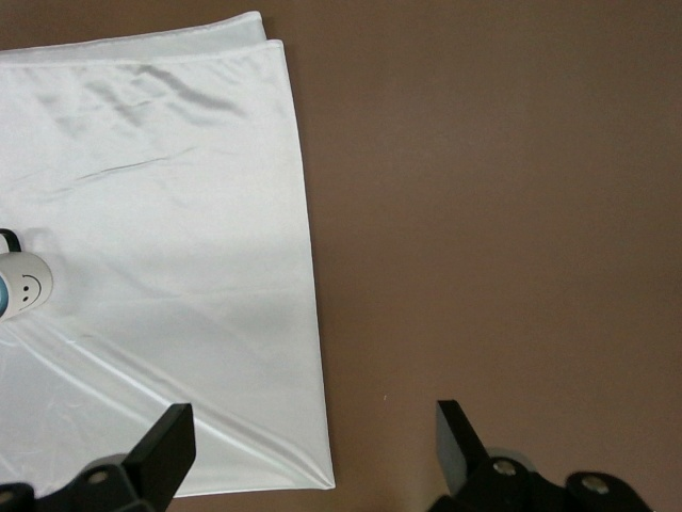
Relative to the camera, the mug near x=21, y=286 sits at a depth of 55 centimetres.
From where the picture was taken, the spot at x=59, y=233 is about 60 centimetres away.
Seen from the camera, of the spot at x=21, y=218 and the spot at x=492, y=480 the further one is the spot at x=21, y=218.
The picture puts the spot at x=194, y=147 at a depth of 58 centimetres.
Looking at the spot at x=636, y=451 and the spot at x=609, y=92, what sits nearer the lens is the spot at x=609, y=92.
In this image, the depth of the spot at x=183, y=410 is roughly 14 centimetres.
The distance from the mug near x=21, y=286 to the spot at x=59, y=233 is 9 centimetres.
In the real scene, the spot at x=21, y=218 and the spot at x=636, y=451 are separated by 101 centimetres, point to point.
